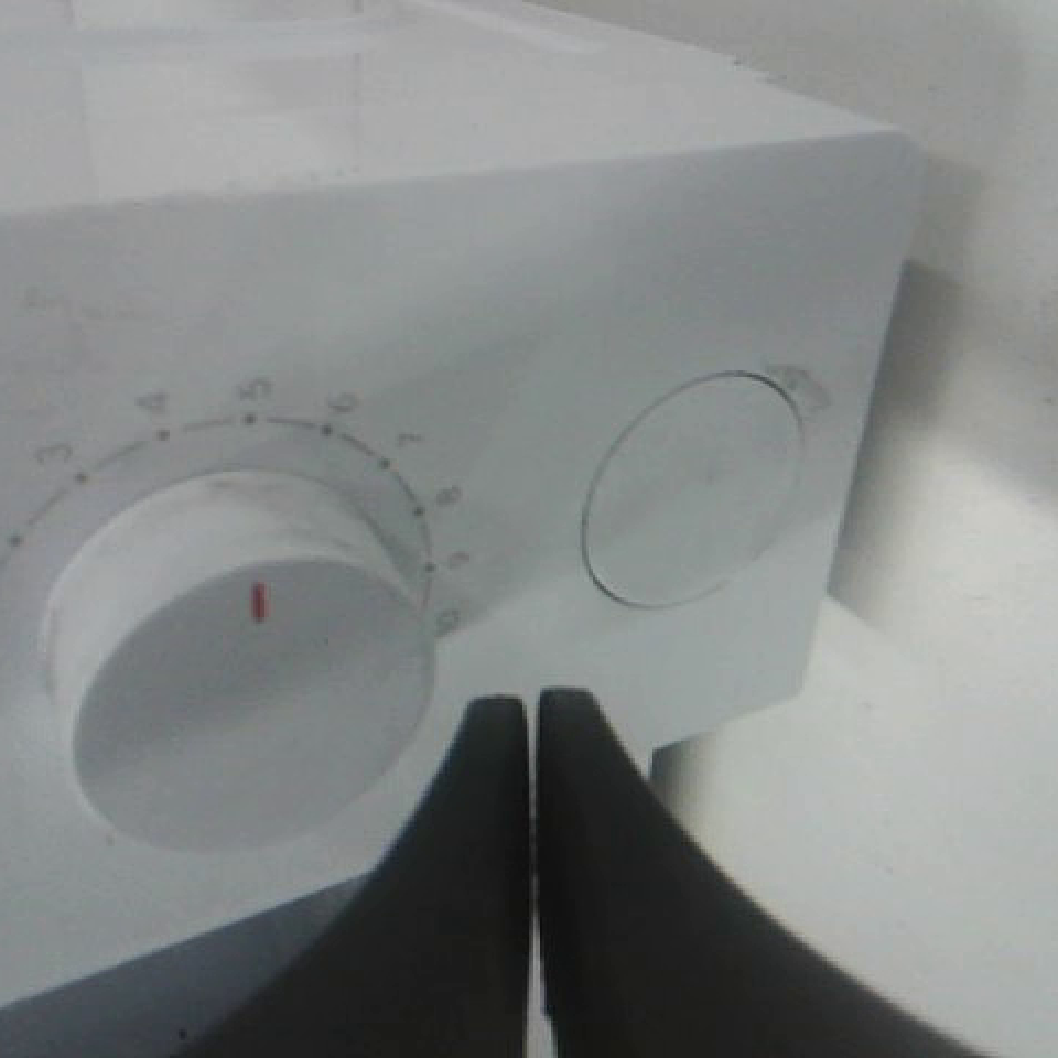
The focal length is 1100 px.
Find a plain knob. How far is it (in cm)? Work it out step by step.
Pixel: (256, 684)
Endpoints: (62, 712), (417, 605)
Span in the image = √((417 - 62)² + (712 - 605)²) = 371 px
True span ≈ 3.3 cm
Depth = focal length × true span / span in the image = 1100 × 3.3 / 371 = 9.8 cm
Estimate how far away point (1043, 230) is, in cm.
13.9
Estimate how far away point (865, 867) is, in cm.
18.3
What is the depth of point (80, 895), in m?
0.13
